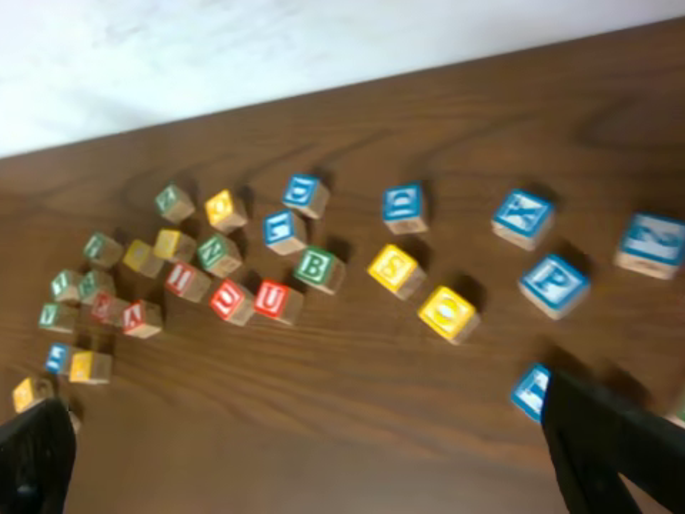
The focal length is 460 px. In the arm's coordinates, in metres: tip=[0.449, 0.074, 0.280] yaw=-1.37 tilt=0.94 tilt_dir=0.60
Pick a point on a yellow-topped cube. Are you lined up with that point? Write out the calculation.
Yellow-topped cube: at (447, 313)
Going straight down, the gripper lands at: (484, 449)
Offset right in the picture ≈ -0.008 m
Offset up in the picture ≈ 0.092 m
Picture right, in the arm's axes = (cos(yaw), sin(yaw)) = (cos(-1.37), sin(-1.37)) = (0.199, -0.980)
Picture up, in the arm's axes = (-sin(yaw), cos(yaw)) = (0.980, 0.199)
Move = offset right · picture right + offset up · picture up = -0.008 · (0.199, -0.980) + 0.092 · (0.980, 0.199) = (0.089, 0.026) m
Goal = tip + move = (0.449, 0.074) + (0.089, 0.026) = (0.538, 0.100) m
Length of the move = √(0.089² + 0.026²) = 0.093 m
Lined up (within 0.02 m)? 0.093 ≥ 0.02, so no
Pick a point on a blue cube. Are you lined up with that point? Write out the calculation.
Blue cube: at (551, 284)
Going straight down, the gripper lands at: (484, 449)
Offset right in the picture ≈ 0.063 m
Offset up in the picture ≈ 0.103 m
Picture right, in the arm's axes = (cos(yaw), sin(yaw)) = (cos(-1.37), sin(-1.37)) = (0.199, -0.980)
Picture up, in the arm's axes = (-sin(yaw), cos(yaw)) = (0.980, 0.199)
Move = offset right · picture right + offset up · picture up = 0.063 · (0.199, -0.980) + 0.103 · (0.980, 0.199) = (0.113, -0.041) m
Goal = tip + move = (0.449, 0.074) + (0.113, -0.041) = (0.562, 0.033) m
Length of the move = √(0.113² + (-0.041)²) = 0.120 m
Lined up (within 0.02 m)? 0.120 ≥ 0.02, so no
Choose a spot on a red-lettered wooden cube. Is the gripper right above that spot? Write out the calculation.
Red-lettered wooden cube: at (231, 300)
Going straight down, the gripper lands at: (484, 449)
Offset right in the picture ≈ -0.201 m
Offset up in the picture ≈ 0.131 m
Picture right, in the arm's axes = (cos(yaw), sin(yaw)) = (cos(-1.37), sin(-1.37)) = (0.199, -0.980)
Picture up, in the arm's axes = (-sin(yaw), cos(yaw)) = (0.980, 0.199)
Move = offset right · picture right + offset up · picture up = -0.201 · (0.199, -0.980) + 0.131 · (0.980, 0.199) = (0.088, 0.223) m
Goal = tip + move = (0.449, 0.074) + (0.088, 0.223) = (0.537, 0.297) m
Length of the move = √(0.088² + 0.223²) = 0.240 m
Lined up (within 0.02 m)? 0.240 ≥ 0.02, so no
